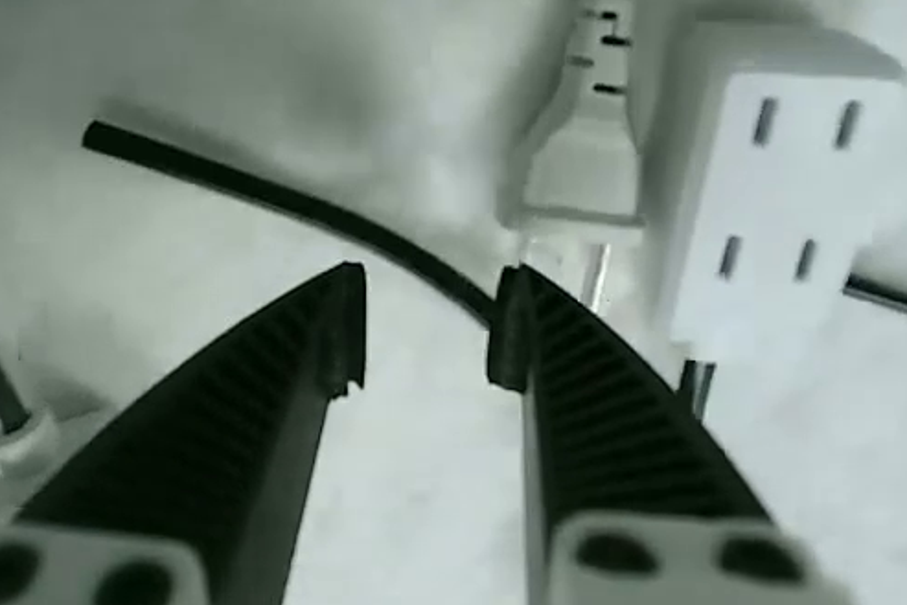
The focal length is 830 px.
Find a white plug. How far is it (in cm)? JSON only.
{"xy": [775, 114], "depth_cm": 12.6}
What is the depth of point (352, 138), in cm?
14.6
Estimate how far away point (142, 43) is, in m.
0.137
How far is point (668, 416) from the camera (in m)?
0.097
